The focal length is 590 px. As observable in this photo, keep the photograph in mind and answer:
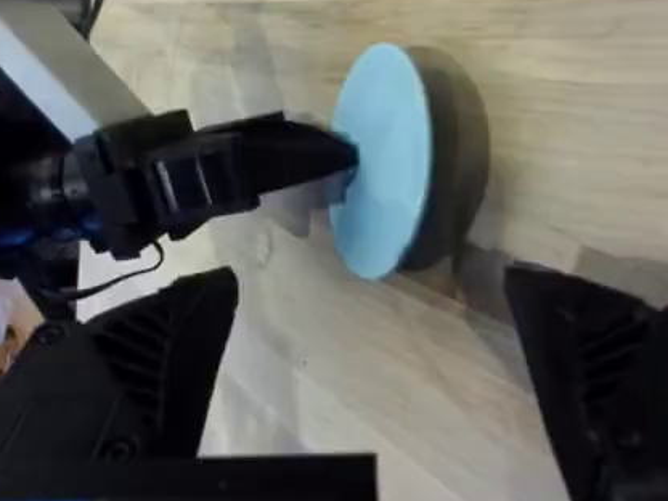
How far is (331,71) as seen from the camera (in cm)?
34.4

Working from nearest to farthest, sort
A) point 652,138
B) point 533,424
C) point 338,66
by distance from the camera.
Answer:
point 652,138 → point 533,424 → point 338,66

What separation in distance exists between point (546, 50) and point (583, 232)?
0.08m

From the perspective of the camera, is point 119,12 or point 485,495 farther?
point 119,12

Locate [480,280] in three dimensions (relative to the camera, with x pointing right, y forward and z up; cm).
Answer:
(6.7, 26.6, -1.4)

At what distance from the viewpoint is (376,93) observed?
29.1 cm

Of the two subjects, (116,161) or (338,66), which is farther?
(338,66)

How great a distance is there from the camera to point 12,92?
1.125 feet

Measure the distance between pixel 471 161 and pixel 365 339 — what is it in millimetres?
121

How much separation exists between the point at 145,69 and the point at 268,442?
363mm

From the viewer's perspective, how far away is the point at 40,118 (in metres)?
0.35

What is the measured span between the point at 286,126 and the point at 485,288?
147 mm

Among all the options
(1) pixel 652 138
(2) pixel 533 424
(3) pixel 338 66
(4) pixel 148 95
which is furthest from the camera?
(4) pixel 148 95

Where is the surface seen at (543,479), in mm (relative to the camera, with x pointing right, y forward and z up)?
(88, 244, -96)

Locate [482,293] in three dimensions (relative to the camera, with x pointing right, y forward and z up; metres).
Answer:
(0.068, 0.265, -0.019)

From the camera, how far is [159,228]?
31.3 cm

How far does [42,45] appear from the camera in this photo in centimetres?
31.0

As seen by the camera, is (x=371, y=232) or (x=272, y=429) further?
(x=272, y=429)

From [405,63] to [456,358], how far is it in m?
0.14

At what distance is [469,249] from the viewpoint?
0.885 ft

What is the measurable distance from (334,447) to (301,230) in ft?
0.44

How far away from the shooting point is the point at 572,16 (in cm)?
22.4

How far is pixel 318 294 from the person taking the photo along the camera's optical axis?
364mm
